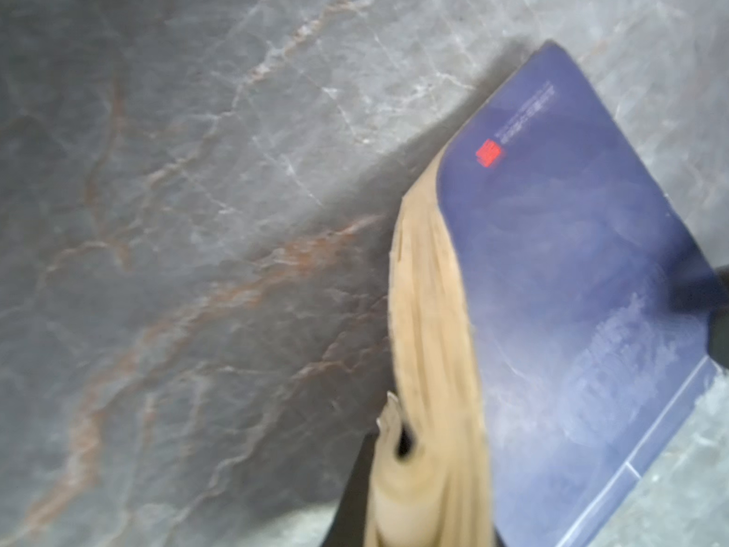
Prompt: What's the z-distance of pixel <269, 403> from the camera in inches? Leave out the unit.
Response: 4.0

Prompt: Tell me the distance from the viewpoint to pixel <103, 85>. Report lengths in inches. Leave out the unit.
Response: 3.6

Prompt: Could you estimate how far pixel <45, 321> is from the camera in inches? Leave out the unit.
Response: 3.7

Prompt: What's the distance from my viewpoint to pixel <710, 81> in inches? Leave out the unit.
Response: 4.3

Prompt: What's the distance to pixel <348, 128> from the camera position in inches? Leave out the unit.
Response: 3.8

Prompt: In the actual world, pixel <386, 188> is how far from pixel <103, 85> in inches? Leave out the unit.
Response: 3.1

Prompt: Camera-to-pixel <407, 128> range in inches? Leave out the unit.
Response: 3.9

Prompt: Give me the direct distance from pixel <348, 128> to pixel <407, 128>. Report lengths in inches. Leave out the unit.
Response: 0.7

